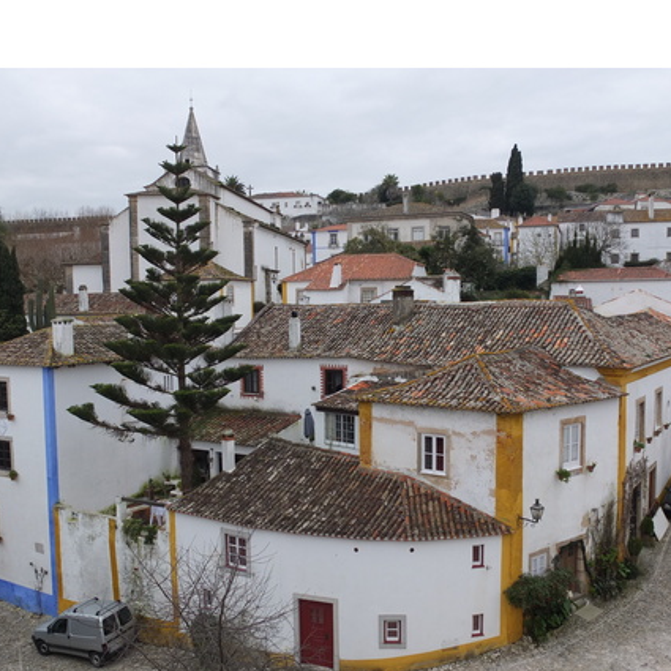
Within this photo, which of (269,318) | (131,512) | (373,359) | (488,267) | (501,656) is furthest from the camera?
(488,267)

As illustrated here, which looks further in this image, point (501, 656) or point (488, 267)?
point (488, 267)

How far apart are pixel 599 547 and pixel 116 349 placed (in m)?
12.6

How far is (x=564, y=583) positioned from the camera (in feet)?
52.3

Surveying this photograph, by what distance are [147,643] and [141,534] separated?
8.59 feet

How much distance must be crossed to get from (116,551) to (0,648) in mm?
3634

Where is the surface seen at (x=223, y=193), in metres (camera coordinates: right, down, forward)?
(-6.02, -7.61, 43.17)

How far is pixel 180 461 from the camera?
22811 mm

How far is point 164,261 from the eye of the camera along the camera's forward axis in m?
21.8

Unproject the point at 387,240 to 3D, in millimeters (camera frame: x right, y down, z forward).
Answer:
(3552, -6433, 54506)

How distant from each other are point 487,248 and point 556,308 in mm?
29802

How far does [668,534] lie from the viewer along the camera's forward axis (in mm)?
20536

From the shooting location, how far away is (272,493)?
666 inches

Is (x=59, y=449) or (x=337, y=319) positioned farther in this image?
(x=337, y=319)

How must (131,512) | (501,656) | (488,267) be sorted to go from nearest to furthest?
(501,656) < (131,512) < (488,267)

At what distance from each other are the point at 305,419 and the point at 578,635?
9853mm

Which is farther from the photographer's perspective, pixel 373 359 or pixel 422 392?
pixel 373 359

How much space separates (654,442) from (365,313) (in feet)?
32.0

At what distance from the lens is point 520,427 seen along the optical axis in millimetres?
15448

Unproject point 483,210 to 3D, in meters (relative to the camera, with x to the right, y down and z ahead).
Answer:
(14.84, -12.43, 80.08)

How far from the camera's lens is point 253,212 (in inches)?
1907

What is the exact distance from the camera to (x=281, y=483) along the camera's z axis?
1725cm

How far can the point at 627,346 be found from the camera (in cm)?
2112
